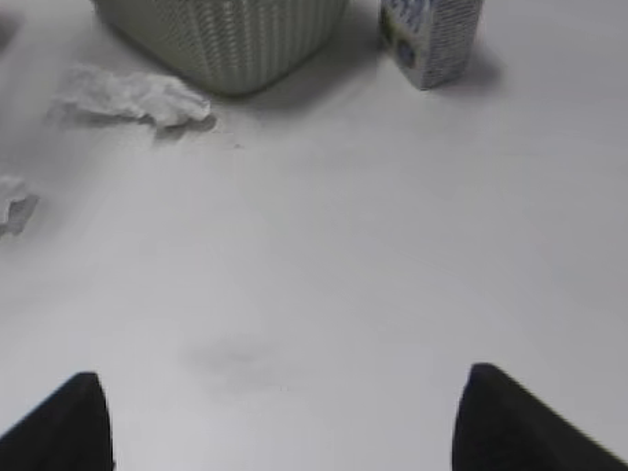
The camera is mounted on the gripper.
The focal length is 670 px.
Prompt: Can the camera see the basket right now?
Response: yes

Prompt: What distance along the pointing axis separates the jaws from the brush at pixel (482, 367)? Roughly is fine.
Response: brush not found

